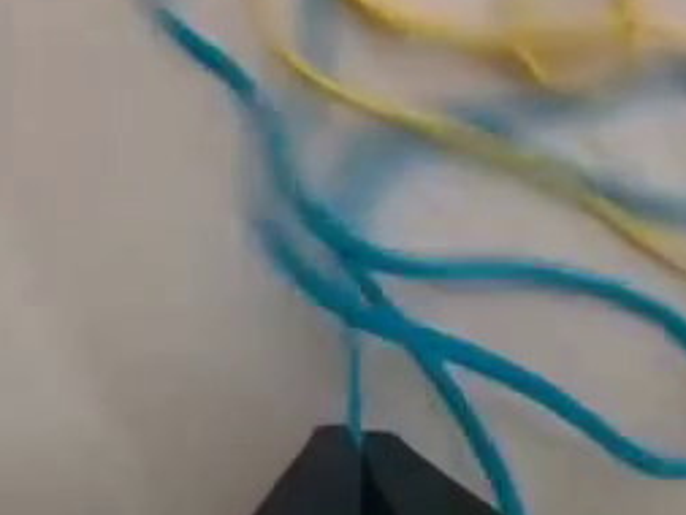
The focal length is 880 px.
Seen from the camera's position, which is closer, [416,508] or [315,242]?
[416,508]

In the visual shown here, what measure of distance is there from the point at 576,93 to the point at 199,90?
0.067 meters

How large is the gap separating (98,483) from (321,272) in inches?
2.07

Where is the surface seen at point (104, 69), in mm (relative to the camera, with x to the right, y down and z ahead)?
(-44, -34, 160)

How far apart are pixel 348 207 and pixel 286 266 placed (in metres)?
0.015

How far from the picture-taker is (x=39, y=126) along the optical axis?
0.157 m

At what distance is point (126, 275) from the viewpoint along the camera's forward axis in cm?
15.2

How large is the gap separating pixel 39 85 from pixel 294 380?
7.1cm

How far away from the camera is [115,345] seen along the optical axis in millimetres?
149

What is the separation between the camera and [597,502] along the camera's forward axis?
14.8cm

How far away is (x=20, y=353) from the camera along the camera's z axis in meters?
0.148

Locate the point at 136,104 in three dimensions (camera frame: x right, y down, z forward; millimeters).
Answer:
(-37, -27, 159)

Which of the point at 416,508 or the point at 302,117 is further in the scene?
the point at 302,117

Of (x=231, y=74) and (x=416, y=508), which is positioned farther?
(x=231, y=74)

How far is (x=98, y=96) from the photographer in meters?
0.159

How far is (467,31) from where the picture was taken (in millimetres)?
164

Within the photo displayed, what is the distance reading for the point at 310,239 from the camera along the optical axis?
15.5 centimetres

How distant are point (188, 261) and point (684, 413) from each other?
0.089 meters

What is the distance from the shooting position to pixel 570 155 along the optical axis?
0.161 m

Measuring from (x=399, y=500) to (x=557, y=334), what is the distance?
0.248 feet

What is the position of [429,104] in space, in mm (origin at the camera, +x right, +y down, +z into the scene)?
(15, -27, 161)
